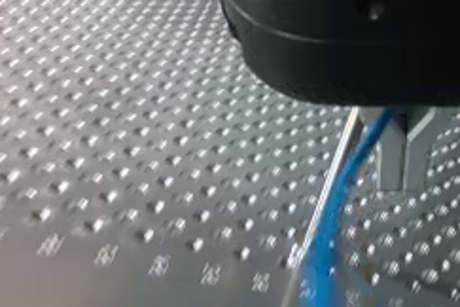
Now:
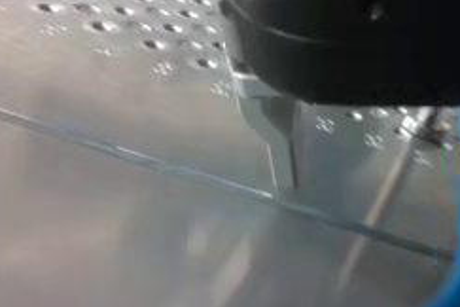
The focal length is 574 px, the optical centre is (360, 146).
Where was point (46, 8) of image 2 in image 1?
out of view
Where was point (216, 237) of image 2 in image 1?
out of view
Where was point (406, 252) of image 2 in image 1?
out of view
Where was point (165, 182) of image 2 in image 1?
out of view
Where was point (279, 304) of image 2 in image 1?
out of view
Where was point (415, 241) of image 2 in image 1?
out of view
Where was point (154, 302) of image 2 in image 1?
out of view
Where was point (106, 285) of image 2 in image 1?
out of view
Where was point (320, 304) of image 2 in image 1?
out of view
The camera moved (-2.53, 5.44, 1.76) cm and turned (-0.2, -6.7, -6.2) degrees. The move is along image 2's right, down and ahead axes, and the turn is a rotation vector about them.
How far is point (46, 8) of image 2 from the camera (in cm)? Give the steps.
In image 1: out of view, so can't triangulate
Depth ~ 21.3 cm
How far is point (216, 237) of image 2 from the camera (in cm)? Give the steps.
In image 1: out of view, so can't triangulate
Depth ~ 14.5 cm
